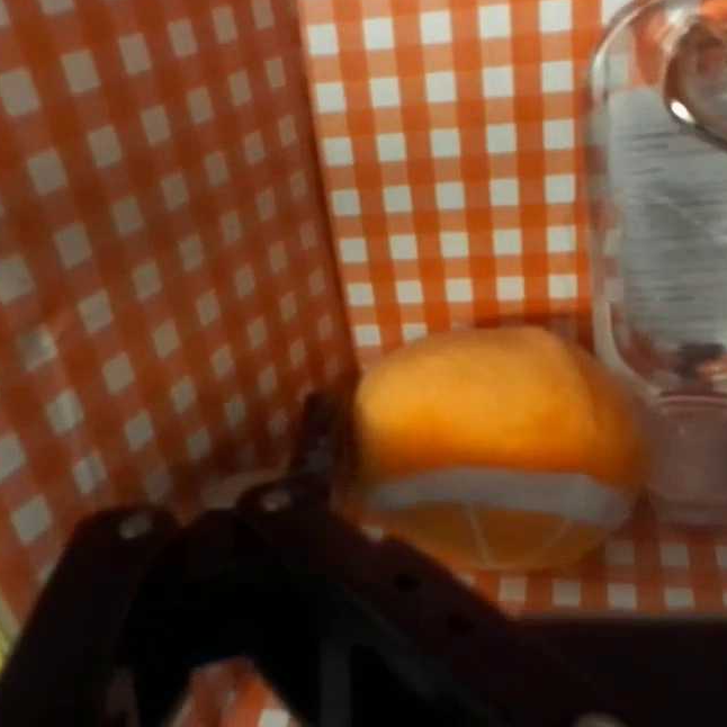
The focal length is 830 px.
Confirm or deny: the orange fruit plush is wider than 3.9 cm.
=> yes
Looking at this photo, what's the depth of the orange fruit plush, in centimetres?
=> 15.0 cm
